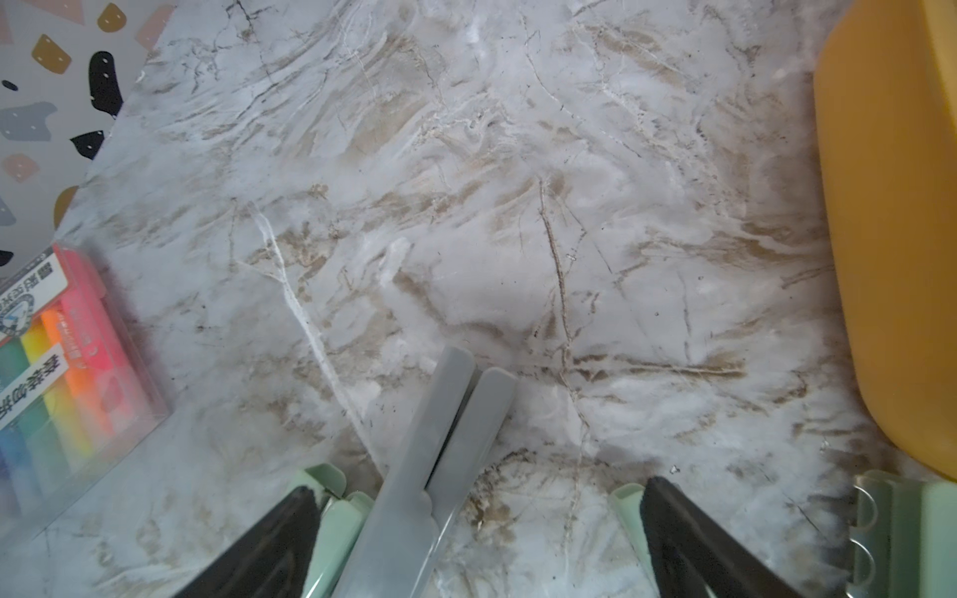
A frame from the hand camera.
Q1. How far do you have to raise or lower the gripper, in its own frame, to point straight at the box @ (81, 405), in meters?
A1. 0.037m down.

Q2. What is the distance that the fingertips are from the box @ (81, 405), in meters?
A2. 0.231m.

